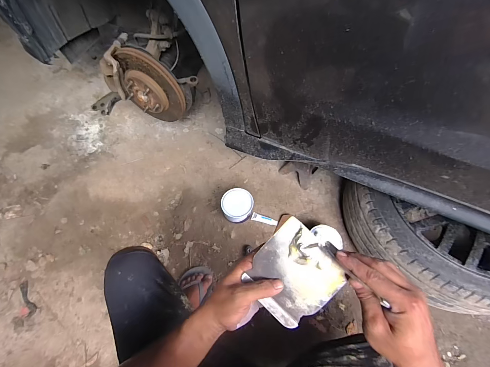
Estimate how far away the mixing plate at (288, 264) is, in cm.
33.3
